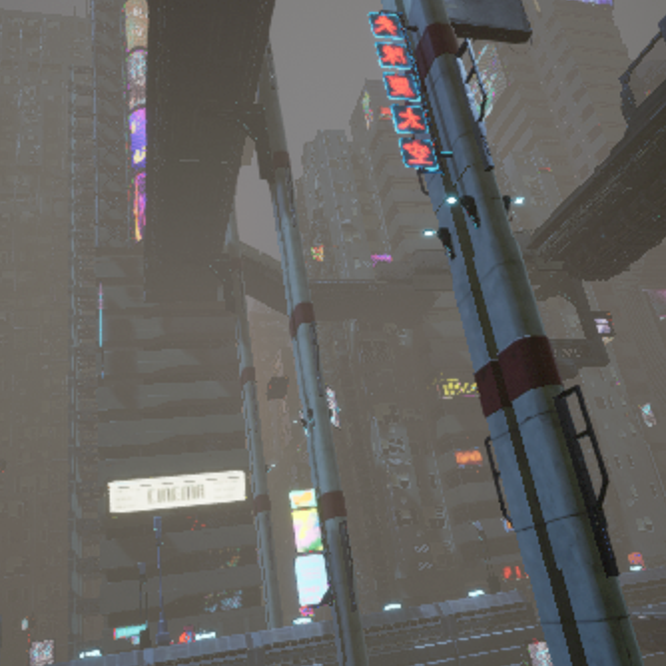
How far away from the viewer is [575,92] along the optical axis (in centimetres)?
7973

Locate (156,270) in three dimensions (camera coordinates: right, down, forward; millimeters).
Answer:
(-13986, -4903, 50168)

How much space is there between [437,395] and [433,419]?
308cm

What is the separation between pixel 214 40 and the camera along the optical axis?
104 ft

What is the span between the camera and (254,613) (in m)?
46.3

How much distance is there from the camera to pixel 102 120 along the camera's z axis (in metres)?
62.4

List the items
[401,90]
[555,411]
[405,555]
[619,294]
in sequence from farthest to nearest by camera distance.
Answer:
[619,294], [405,555], [401,90], [555,411]

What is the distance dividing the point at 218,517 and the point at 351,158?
40.1 m

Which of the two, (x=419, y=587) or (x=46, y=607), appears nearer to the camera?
(x=419, y=587)

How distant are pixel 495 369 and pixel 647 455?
5686 cm

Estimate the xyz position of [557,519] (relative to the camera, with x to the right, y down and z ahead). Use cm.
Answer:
(429, 360, 1228)

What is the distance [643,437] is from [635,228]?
42.4 metres

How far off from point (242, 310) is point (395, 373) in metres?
18.7

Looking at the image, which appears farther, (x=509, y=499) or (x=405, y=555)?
(x=405, y=555)

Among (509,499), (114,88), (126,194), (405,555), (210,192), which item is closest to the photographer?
(509,499)

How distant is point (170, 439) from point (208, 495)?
5.73 metres

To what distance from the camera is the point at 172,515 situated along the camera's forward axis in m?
48.2

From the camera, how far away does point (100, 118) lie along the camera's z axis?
62166mm

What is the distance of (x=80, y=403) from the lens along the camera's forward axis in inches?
2337

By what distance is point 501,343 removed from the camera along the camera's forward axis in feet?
45.9

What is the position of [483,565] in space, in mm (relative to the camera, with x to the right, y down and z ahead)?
(11927, 18537, 50585)

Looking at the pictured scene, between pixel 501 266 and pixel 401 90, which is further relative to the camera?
pixel 401 90

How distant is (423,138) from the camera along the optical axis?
1734 centimetres
